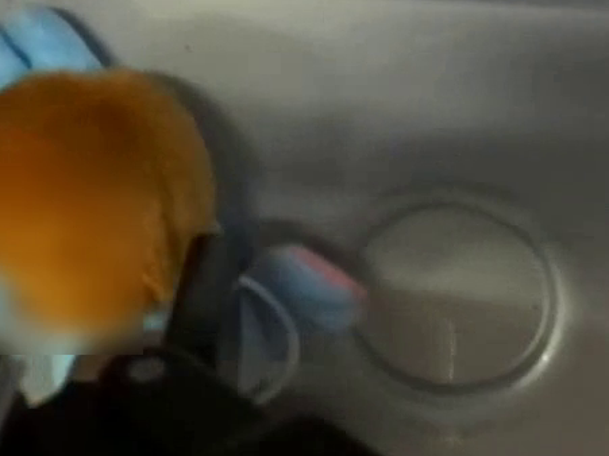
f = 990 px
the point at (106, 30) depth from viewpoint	185 mm.
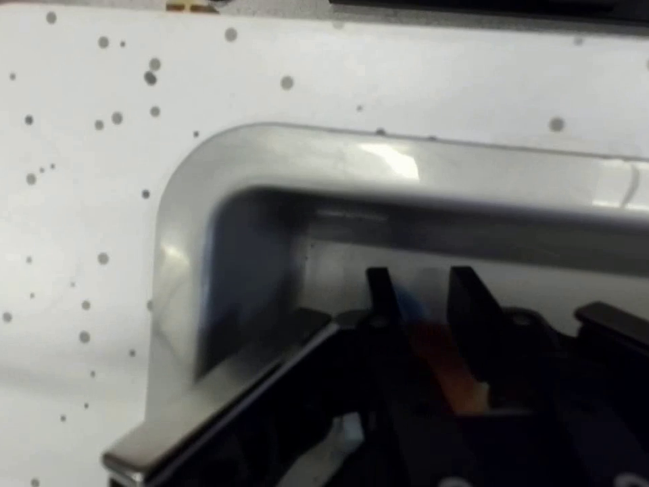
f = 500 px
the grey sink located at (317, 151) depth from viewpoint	117 mm.
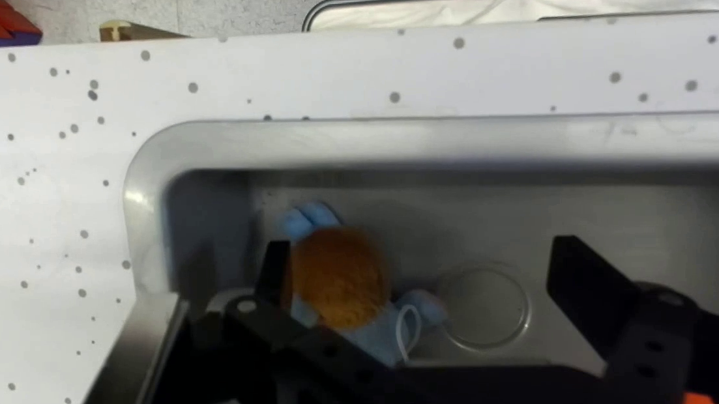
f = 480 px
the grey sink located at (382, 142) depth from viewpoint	141 mm.
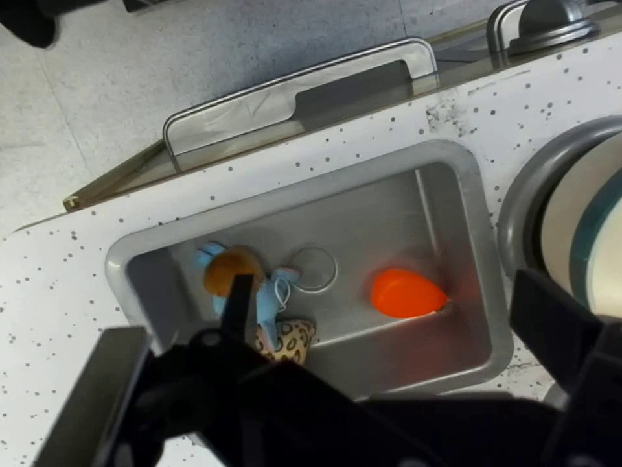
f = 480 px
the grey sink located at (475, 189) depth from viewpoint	292 mm.
